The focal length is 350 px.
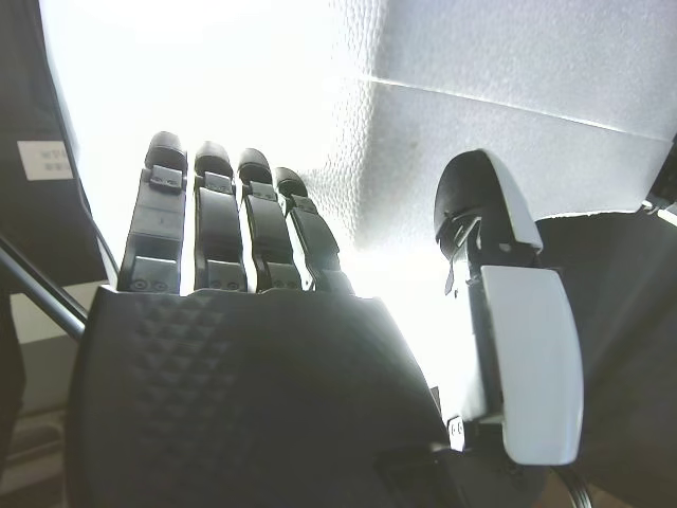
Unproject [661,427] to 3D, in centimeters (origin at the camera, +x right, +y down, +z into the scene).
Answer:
(77.4, 36.7, 84.1)

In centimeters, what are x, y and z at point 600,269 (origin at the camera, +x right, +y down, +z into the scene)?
(57.5, -2.2, 79.5)

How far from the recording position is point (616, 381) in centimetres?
86.9

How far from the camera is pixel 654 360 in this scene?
0.807 metres

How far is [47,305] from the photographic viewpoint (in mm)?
374

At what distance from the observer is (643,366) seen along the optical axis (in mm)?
824

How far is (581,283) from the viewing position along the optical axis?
0.822 m

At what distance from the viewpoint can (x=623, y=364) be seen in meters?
0.847

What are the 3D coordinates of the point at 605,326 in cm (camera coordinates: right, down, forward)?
(61.8, 11.4, 83.4)

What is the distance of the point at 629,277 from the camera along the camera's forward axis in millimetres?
774

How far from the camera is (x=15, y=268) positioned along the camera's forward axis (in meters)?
0.369

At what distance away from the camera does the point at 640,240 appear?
2.437 ft
